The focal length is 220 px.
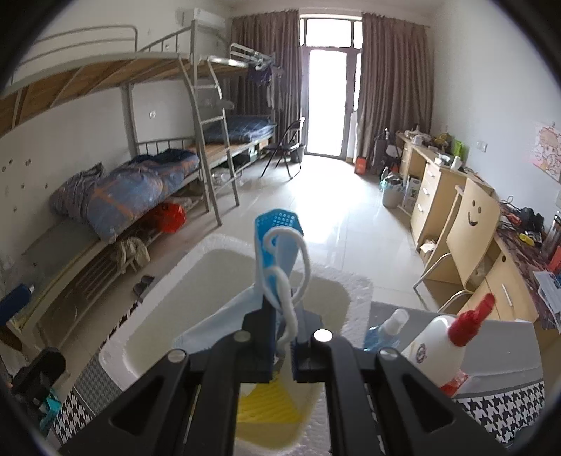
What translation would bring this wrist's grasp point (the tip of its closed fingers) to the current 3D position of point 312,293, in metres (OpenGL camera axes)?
(0.027, -0.012, -0.057)

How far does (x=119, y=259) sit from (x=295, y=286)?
5.152ft

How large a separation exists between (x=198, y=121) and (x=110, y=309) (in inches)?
57.70

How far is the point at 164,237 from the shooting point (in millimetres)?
1663

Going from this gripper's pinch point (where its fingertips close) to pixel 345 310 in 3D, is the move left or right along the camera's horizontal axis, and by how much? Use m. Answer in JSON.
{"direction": "right", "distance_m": 0.049}

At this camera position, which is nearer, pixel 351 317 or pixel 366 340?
pixel 351 317

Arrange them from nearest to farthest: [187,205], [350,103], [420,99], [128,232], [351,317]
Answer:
1. [351,317]
2. [128,232]
3. [187,205]
4. [420,99]
5. [350,103]

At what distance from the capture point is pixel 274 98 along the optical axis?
2.764 meters

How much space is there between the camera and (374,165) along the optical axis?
8.996ft

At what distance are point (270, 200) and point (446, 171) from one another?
1.678 m

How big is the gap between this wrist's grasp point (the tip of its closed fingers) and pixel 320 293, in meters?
0.064

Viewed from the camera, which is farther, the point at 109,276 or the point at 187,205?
the point at 187,205

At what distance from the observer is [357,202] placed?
2.256m

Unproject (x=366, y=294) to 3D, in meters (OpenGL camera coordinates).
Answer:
(0.070, -0.045, -0.161)

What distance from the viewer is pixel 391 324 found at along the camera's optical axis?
0.186 meters

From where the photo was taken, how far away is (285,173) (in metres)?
2.828

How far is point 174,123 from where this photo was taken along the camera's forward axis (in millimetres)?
2329

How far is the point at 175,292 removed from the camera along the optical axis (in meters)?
0.169

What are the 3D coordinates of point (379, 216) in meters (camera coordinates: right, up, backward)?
(1.016, 0.232, -2.034)

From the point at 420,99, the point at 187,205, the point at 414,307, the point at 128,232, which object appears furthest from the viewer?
the point at 420,99

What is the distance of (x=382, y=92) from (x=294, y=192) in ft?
7.147

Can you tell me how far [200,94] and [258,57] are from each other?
1292 mm

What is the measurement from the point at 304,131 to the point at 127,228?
302.7 centimetres

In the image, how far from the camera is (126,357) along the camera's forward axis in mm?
111

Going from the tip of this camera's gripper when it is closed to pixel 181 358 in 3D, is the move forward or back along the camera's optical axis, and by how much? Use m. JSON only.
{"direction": "back", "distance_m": 0.067}

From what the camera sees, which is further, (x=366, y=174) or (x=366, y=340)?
(x=366, y=174)

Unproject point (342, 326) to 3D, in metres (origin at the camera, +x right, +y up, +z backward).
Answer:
(0.044, -0.062, -0.140)
